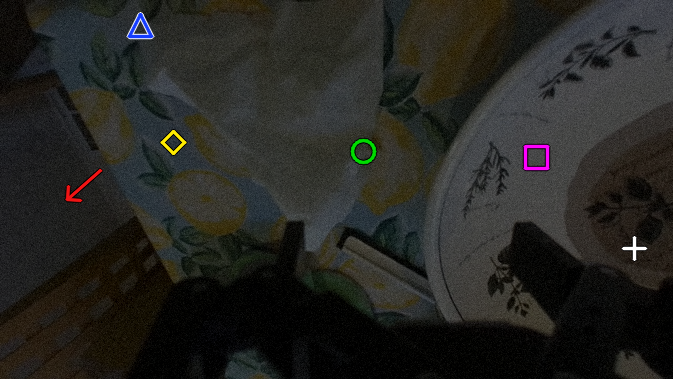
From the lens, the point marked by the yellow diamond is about 33.9 centimeters away.
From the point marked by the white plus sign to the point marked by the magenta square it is 10.7 centimeters.
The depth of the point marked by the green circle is 26.2 centimeters.
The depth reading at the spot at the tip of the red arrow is 136.6 centimeters.
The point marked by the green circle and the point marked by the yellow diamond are 18.0 centimeters apart.
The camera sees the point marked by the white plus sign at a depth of 28.0 centimeters.
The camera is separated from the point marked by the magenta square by 25.7 centimeters.
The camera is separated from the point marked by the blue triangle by 28.7 centimeters.
